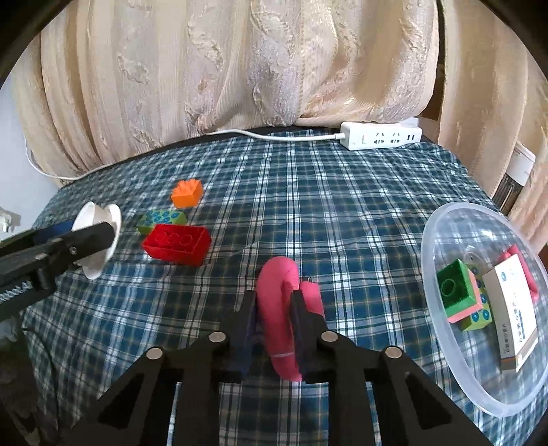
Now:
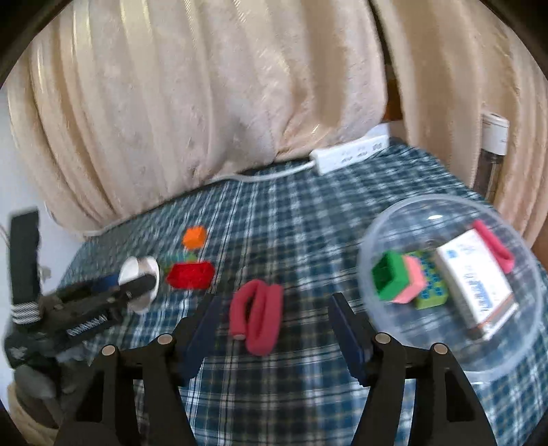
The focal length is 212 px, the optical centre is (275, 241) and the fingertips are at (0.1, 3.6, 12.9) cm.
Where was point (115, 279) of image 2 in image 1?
[68, 227]
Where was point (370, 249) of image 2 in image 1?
[431, 250]
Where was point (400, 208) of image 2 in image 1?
[450, 211]
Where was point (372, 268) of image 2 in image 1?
[436, 275]
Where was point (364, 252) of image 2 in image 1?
[426, 252]
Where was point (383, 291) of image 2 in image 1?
[451, 306]
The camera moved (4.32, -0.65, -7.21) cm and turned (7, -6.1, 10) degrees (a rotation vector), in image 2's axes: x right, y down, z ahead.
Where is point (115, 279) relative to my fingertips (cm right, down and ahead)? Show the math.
Same point in image 1: (68, 227)
Lens distortion: too large to triangulate
Depth by eye ≈ 19.0 cm
Right of the camera ≈ -18.3 cm
Down from the camera ≈ 4.4 cm
Offset = (right, down, depth) - fingertips = (-18.3, 4.4, 19.0) - (0.1, 3.6, 12.9) = (-18.4, 0.8, 6.1) cm
Between the fingers? no
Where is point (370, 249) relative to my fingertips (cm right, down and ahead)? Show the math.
Same point in image 1: (431, 250)
Lens distortion: too large to triangulate
Depth by eye ≈ 18.6 cm
Right of the camera ≈ 9.0 cm
Down from the camera ≈ 0.8 cm
Offset = (right, down, depth) - fingertips = (9.0, 0.8, 18.6) - (0.1, 3.6, 12.9) = (8.9, -2.8, 5.7) cm
Between the fingers? no
